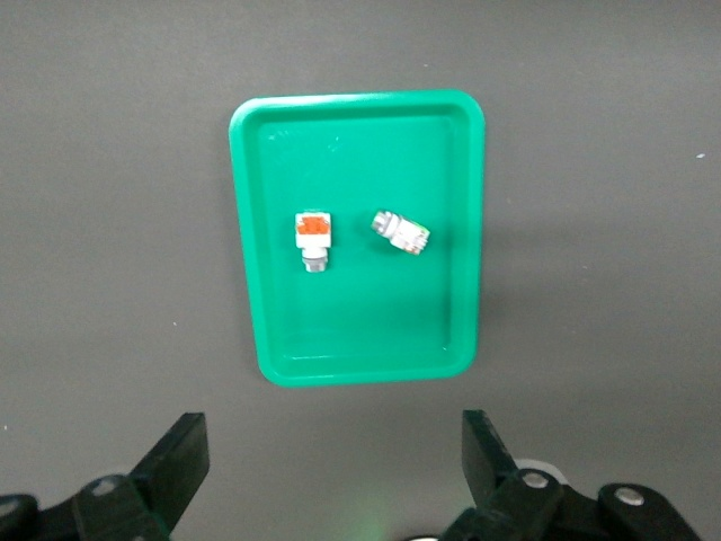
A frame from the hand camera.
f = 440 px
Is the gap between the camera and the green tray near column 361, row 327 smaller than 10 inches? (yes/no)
No.

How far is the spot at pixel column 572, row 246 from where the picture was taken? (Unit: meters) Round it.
About 0.53 meters.

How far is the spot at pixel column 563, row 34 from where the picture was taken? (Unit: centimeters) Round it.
About 46 centimeters.

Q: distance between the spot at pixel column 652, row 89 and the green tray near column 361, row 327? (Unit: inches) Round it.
About 17 inches.

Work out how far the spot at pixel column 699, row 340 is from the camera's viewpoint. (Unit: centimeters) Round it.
About 57 centimeters.

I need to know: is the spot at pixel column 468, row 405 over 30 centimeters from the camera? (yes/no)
Yes.

